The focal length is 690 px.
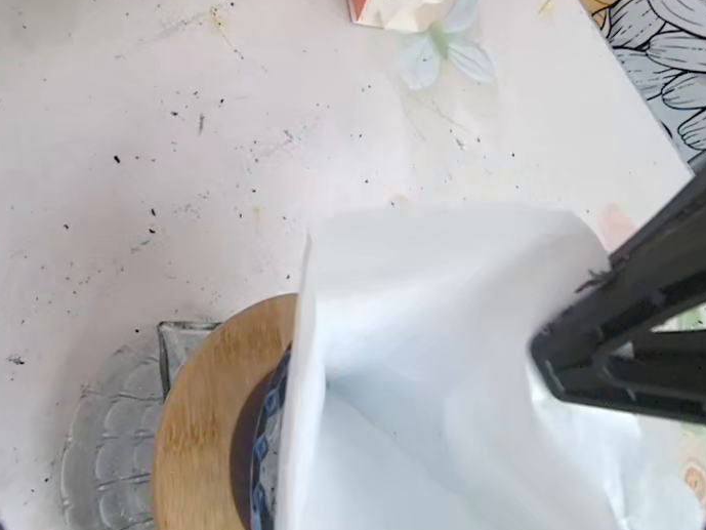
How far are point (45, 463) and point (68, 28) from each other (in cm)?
18.6

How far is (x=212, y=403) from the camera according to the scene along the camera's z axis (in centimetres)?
21.5

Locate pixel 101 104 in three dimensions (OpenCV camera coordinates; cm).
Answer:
(-12.1, -7.4, 32.9)

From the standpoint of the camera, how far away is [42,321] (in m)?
0.30

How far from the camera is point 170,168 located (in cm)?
34.0

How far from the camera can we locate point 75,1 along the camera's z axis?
0.33 meters

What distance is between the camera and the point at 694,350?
0.475 feet

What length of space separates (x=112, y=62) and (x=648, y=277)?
28.7cm

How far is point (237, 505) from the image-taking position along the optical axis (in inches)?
8.36

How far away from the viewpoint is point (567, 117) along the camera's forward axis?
19.94 inches

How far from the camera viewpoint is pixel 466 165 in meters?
0.44

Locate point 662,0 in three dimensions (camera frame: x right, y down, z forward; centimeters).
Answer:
(27.2, -22.0, 58.2)

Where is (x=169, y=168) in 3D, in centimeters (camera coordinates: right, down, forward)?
(-9.1, -4.6, 34.0)

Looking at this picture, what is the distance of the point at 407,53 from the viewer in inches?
17.26

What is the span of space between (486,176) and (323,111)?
0.12 m

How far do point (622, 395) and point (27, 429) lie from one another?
23.6 cm
